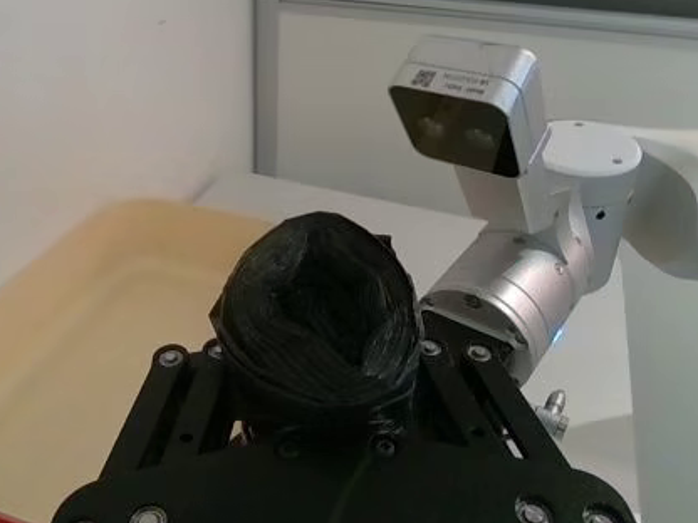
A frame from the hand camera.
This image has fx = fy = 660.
farther one between the spot at pixel (314, 460) and the spot at pixel (89, 367): spot at pixel (89, 367)
sensor-to-spot at pixel (165, 72) distance (m): 0.751
the spot at pixel (72, 223) depth value (m): 0.637
